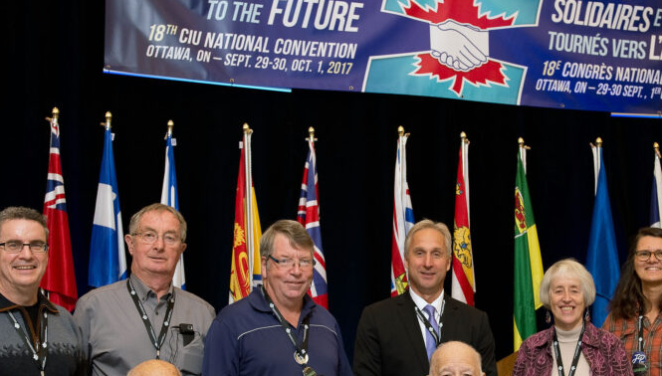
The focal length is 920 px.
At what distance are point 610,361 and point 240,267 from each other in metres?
2.34

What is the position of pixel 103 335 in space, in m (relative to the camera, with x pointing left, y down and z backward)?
(0.82, 0.53, -3.36)

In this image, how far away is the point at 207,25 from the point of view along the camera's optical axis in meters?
5.36

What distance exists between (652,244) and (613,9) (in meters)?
2.70

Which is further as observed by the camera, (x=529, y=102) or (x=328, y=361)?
(x=529, y=102)

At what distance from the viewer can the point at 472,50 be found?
18.9 feet

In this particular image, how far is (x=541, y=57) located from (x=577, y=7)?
1.49 feet

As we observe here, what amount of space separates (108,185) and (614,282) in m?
3.14

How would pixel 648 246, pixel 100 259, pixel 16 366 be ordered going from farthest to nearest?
pixel 100 259
pixel 648 246
pixel 16 366

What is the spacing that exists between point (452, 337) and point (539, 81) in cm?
272

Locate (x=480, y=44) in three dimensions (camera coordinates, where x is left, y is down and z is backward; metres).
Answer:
(-0.94, -0.91, -5.79)

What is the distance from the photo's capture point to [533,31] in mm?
5921

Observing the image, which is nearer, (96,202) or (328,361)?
(328,361)

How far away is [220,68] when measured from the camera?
212 inches

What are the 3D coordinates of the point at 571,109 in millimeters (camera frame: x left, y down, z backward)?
(-1637, -533, -6174)

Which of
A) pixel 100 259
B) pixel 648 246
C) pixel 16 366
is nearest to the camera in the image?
pixel 16 366

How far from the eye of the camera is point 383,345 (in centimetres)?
366

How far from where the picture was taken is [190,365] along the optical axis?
134 inches

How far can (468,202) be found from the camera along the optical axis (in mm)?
5765

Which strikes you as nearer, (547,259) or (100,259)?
(100,259)

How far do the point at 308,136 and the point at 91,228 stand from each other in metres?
1.40

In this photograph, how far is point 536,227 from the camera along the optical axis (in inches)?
233

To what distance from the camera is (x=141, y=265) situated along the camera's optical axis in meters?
3.48
